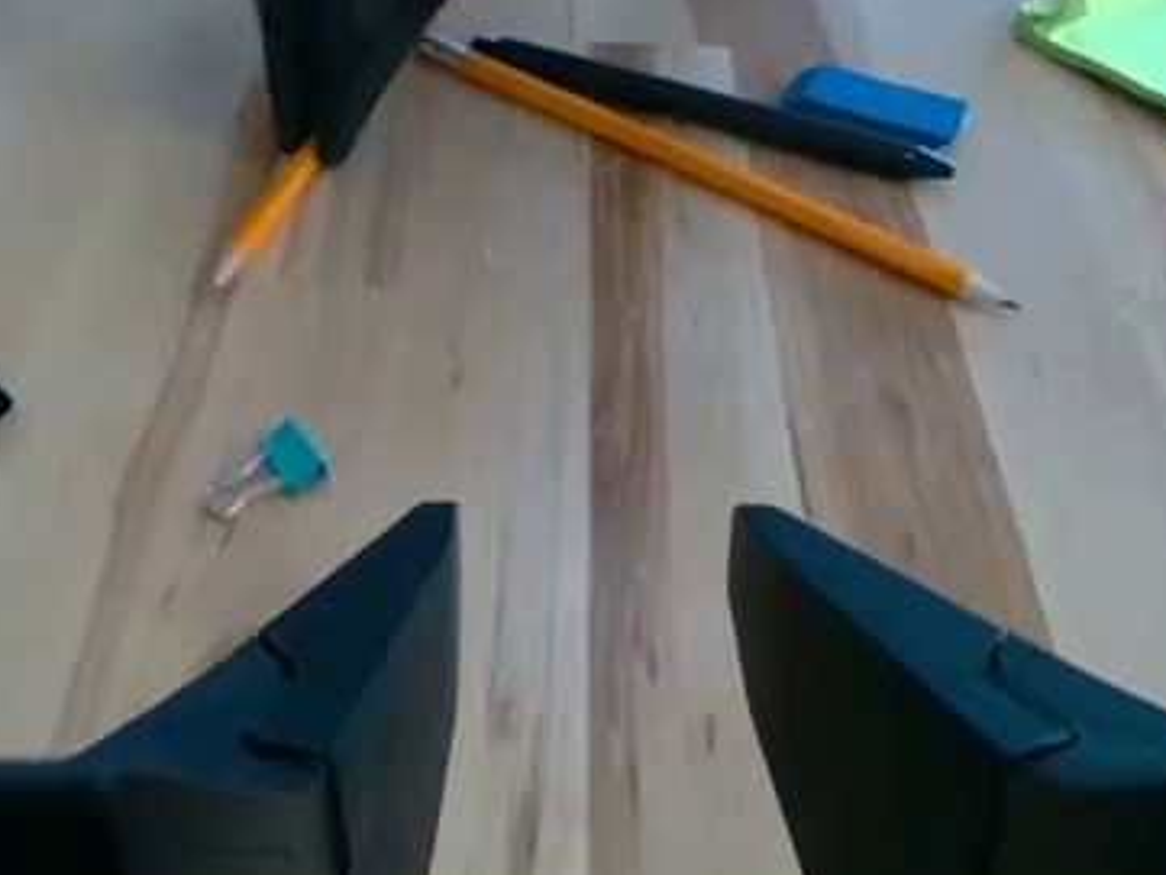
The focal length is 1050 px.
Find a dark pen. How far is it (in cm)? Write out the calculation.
Pixel: (624, 88)
Edges: (478, 49), (950, 173)
Apparent size = sqrt((950 - 478)^2 + (173 - 49)^2) = 488 px
Actual size ≈ 14.1 cm
Distance from the camera = focal length * actual size / apparent size = 1050 * 14.1 / 488 = 30.3 cm
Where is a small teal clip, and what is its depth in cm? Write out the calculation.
Pixel: (285, 466)
Edges: (228, 519), (315, 437)
Apparent size = sqrt((315 - 228)^2 + (519 - 437)^2) = 120 px
Actual size ≈ 2.5 cm
Distance from the camera = focal length * actual size / apparent size = 1050 * 2.5 / 120 = 21.9 cm
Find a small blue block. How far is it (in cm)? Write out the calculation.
Pixel: (918, 117)
Edges: (794, 82), (956, 127)
Apparent size = sqrt((956 - 794)^2 + (127 - 82)^2) = 168 px
Actual size ≈ 4.7 cm
Distance from the camera = focal length * actual size / apparent size = 1050 * 4.7 / 168 = 29.4 cm
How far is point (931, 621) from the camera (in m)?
0.078
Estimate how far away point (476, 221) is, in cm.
27.7
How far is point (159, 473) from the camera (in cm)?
22.4
